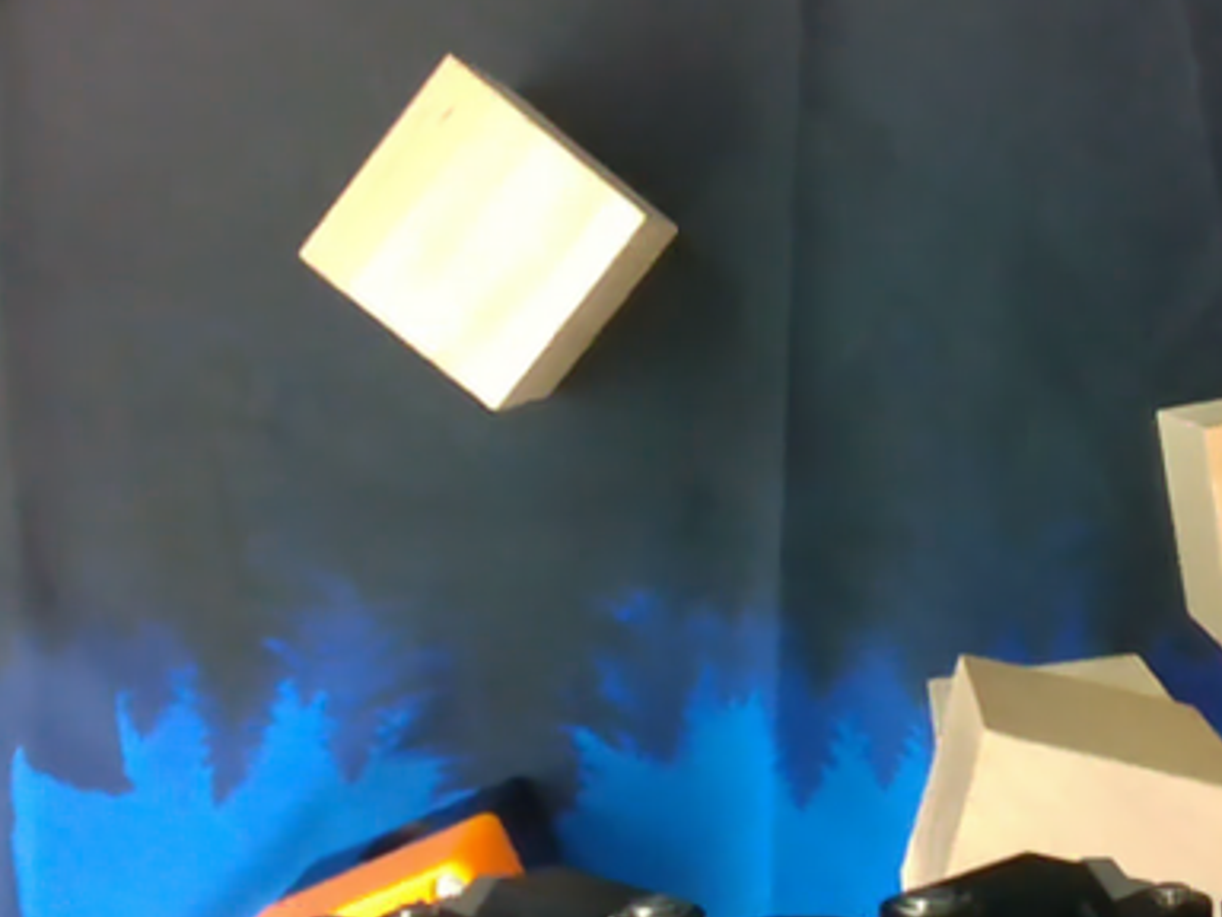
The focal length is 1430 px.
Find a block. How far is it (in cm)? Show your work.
Pixel: (485, 240)
Edge pixels: (408, 341), (564, 140)
Apparent span = √((564 - 408)² + (341 - 140)²) = 254 px
True span ≈ 6.1 cm
Distance from the camera = focal length · true span / apparent span = 1430 · 6.1 / 254 = 34.3 cm
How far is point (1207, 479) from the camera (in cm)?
34.8
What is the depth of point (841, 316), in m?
0.40
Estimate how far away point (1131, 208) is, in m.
0.39
